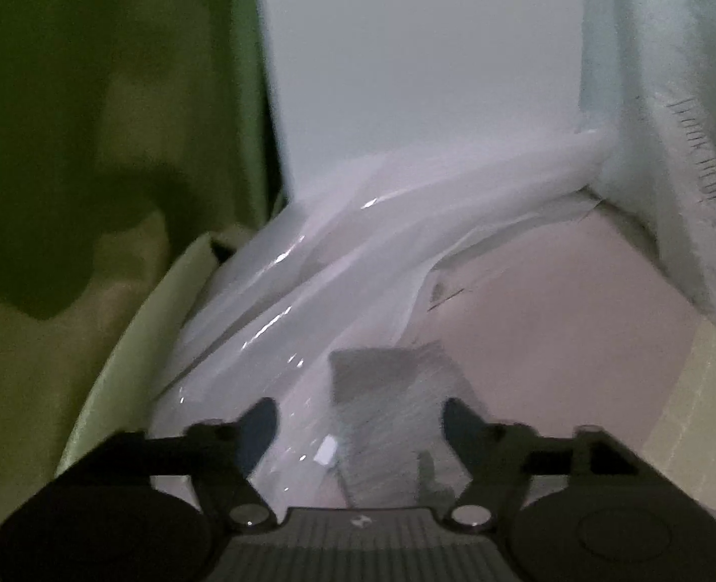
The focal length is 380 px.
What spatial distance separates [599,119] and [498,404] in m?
0.36

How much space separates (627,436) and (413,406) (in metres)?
0.16

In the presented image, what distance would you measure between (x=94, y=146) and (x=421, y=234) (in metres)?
0.26

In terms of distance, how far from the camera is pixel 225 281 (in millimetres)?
235

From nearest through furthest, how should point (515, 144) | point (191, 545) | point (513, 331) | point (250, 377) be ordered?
point (191, 545) → point (250, 377) → point (513, 331) → point (515, 144)

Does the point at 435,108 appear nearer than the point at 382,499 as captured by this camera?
No

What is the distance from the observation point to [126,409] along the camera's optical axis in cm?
16.9

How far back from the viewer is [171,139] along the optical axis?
0.24 m

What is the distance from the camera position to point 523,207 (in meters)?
0.35

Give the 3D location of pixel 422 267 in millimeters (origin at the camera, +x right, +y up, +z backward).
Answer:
(50, 19, -285)

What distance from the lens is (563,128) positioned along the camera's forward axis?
0.35 metres

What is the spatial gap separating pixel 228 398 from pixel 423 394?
4.74 inches

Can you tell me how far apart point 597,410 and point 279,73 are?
32.2cm

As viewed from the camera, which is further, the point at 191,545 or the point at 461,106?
the point at 461,106

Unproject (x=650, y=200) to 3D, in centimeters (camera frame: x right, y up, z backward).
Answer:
(32.6, 10.5, -31.1)

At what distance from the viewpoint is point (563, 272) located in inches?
12.41

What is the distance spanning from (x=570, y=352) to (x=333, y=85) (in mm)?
267

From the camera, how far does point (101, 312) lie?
23.9 centimetres

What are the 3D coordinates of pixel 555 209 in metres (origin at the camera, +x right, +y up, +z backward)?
(0.224, 0.095, -0.374)

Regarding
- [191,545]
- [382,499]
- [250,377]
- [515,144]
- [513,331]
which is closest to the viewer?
[191,545]

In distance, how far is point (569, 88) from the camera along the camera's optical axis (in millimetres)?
325

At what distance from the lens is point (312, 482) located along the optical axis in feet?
0.60
